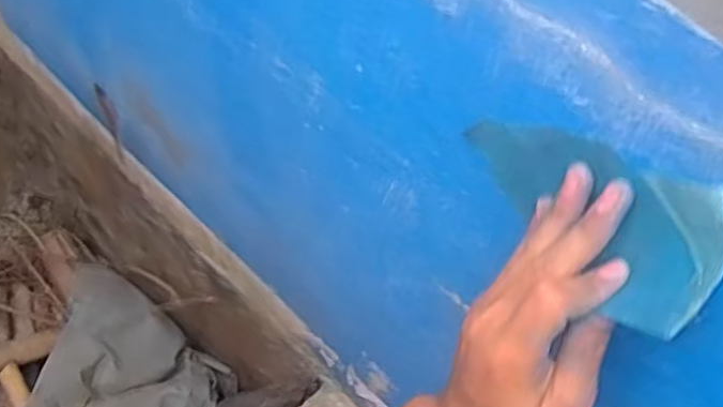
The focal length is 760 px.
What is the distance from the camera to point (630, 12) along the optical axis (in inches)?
11.70

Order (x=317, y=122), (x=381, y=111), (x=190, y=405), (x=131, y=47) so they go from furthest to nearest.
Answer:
1. (x=190, y=405)
2. (x=131, y=47)
3. (x=317, y=122)
4. (x=381, y=111)

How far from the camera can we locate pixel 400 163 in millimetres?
486

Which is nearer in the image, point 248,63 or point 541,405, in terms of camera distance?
point 541,405

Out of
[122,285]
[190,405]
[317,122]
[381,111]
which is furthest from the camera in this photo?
[122,285]

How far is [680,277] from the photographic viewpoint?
33.3cm

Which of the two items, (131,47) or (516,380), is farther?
(131,47)

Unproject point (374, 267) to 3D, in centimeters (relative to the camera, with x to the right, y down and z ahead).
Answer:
(0.9, 5.1, 60.3)

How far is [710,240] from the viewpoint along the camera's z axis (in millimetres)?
321

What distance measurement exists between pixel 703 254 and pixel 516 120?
10.2 cm

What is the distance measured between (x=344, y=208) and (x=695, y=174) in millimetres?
309

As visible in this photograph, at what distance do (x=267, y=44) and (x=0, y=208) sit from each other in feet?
3.531

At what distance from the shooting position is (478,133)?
0.404m

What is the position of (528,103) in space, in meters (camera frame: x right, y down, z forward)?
(0.074, -0.044, 0.364)

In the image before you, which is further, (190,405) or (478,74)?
(190,405)

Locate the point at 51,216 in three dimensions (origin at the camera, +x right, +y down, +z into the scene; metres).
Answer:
(-0.644, 0.027, 1.528)

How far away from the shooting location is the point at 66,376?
42.07 inches

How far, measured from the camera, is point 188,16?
57.9cm

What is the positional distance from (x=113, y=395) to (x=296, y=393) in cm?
36.9

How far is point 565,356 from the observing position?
1.224 ft

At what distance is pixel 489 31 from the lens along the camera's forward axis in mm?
357

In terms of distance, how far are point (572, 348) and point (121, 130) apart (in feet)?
2.313

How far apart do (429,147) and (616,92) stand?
138mm
